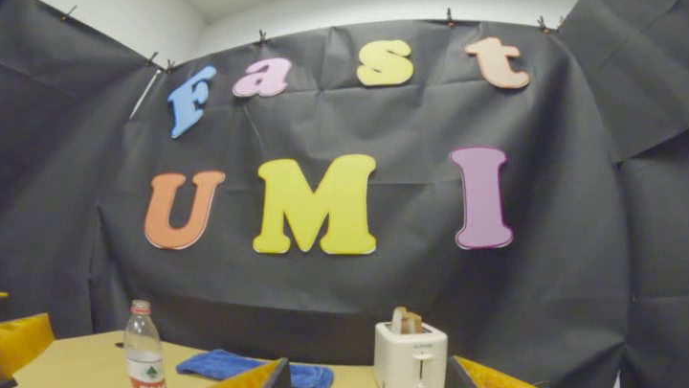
depth at point (413, 2) = 162.3 cm
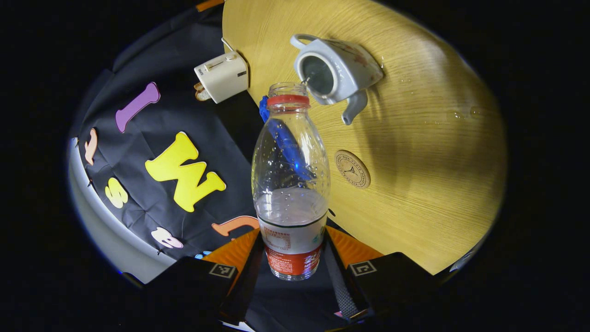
depth at point (255, 264) = 9.0 cm
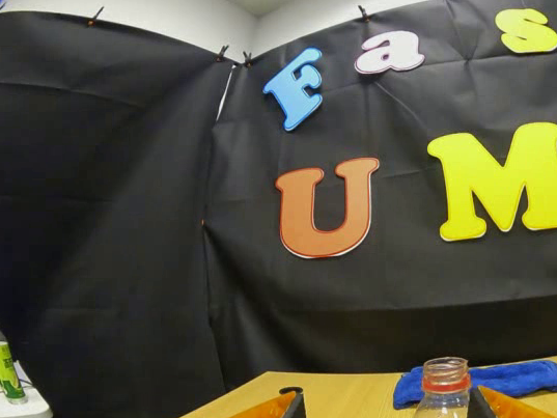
depth at point (554, 170) = 56.2 cm
